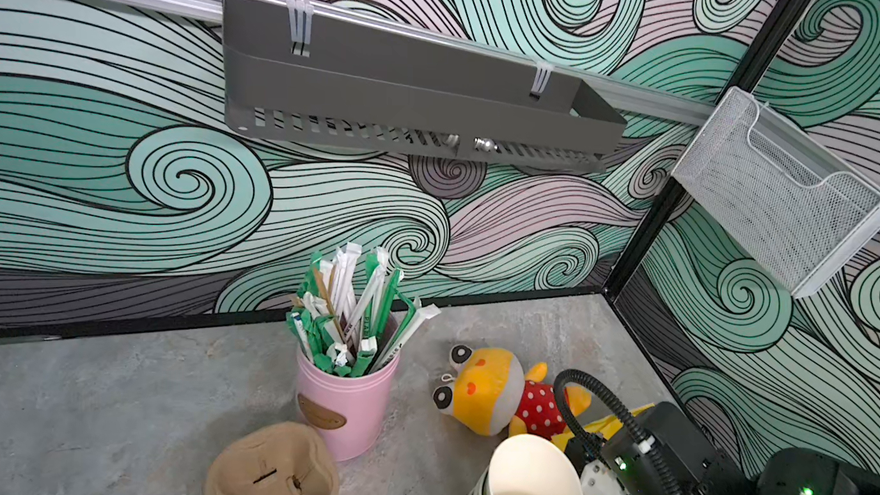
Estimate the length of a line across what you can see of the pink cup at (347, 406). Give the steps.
True span ≈ 9.1 cm
Opposite edges: (298, 405), (386, 407)
Span in pixels = √((386 - 298)² + (407 - 405)²) = 88 px
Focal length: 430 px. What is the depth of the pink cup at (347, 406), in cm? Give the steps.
Distance = focal length × true span / span in pixels = 430 × 9.1 / 88 = 44.5 cm
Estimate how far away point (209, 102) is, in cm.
45.5
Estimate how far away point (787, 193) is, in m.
0.589
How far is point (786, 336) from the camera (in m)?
0.686
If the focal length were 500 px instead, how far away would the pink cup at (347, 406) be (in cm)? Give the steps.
Distance = focal length × true span / span in pixels = 500 × 9.1 / 88 = 51.7 cm
